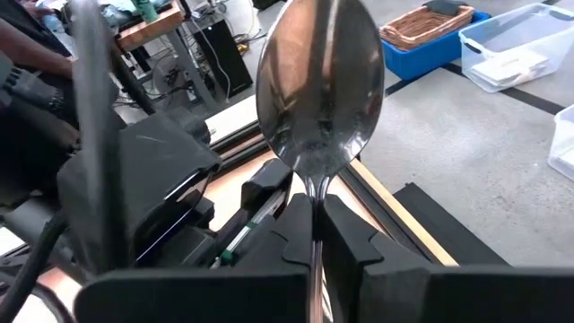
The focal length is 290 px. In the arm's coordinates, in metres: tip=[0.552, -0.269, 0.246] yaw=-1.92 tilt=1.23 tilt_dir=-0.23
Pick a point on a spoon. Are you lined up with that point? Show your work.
Spoon: at (320, 90)
Going straight down, the gripper lands at: (313, 211)
Error right in the image ≈ 0.014 m
Error up in the image ≈ 0.015 m
Image right, in the arm's axes = (cos(yaw), sin(yaw)) = (cos(-1.92), sin(-1.92)) = (-0.342, -0.940)
Image up, in the arm's axes = (-sin(yaw), cos(yaw)) = (0.940, -0.342)
Move = error right * image right + error up * image up = 0.014 * (-0.342, -0.940) + 0.015 * (0.940, -0.342) = (0.009, -0.018) m
Goal = tip + move = (0.552, -0.269) + (0.009, -0.018) = (0.561, -0.287) m
Distance to move = sqrt(0.009^2 + (-0.018)^2) = 0.02012 m
Lined up (within 0.02 m)? 0.02012 >= 0.02, so no
